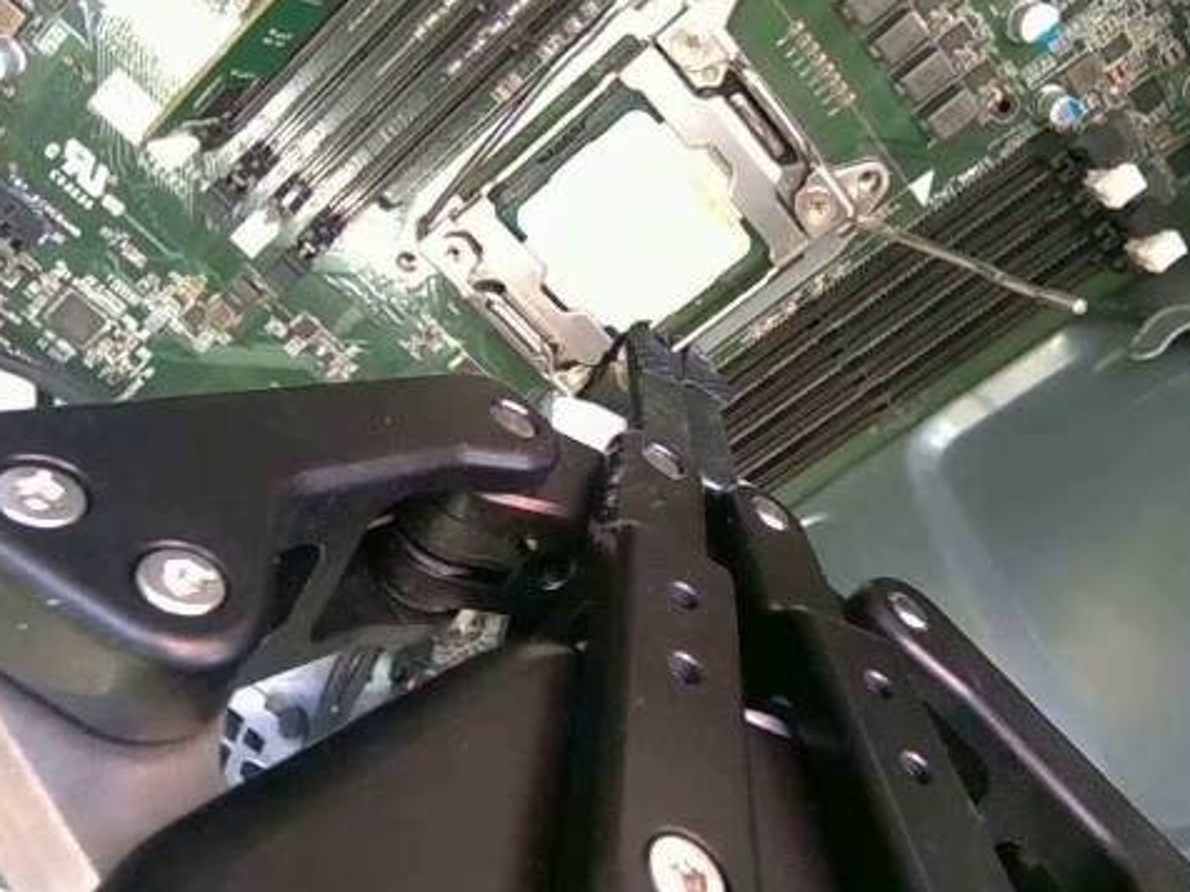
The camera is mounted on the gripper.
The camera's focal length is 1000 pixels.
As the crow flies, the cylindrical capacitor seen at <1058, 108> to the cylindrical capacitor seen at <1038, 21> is 0.019 metres.
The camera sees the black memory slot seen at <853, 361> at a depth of 0.249 metres.
